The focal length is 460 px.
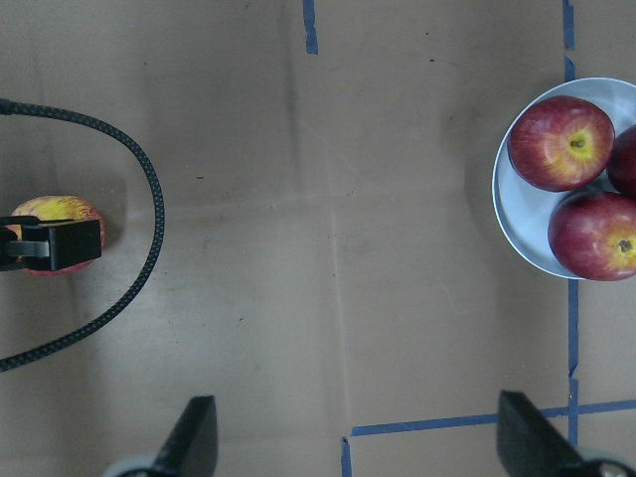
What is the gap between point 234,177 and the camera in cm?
42.8

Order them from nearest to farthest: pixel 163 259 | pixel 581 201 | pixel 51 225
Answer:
1. pixel 51 225
2. pixel 581 201
3. pixel 163 259

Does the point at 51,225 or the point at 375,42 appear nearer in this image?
the point at 51,225

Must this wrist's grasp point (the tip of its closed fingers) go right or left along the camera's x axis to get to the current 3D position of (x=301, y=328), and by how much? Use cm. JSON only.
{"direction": "left", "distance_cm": 3.3}

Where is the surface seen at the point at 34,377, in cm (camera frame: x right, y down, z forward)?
(-28.4, 13.9, 44.8)

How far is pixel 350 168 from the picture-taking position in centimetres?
43.0

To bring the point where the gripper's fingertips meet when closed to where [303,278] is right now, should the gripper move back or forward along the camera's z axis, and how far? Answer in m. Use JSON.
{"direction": "forward", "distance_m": 0.284}

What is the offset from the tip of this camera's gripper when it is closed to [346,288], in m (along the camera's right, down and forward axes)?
(0.011, -0.008, 0.286)

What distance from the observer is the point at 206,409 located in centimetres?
13.4

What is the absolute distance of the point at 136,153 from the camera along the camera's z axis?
0.422 metres

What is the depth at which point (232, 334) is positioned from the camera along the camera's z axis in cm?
44.9

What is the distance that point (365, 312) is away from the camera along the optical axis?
1.475 ft

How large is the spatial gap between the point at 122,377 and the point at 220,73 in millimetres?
307

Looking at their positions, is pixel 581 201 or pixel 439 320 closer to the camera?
pixel 581 201

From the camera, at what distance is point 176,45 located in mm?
411

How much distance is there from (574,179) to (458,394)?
235 millimetres

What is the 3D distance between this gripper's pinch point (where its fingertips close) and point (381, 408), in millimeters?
328

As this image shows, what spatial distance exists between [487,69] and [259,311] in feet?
1.022

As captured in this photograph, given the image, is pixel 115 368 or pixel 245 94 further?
pixel 115 368

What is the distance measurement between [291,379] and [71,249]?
0.813 ft

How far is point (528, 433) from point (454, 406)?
370mm

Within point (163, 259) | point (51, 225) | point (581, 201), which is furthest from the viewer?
point (163, 259)

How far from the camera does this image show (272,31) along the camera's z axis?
412 mm

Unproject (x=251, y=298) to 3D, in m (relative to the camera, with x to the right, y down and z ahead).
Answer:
(-0.070, 0.061, 0.444)

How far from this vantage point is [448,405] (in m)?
0.465

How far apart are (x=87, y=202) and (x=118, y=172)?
0.133 feet

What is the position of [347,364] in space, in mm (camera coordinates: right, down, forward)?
(23, 128, 456)
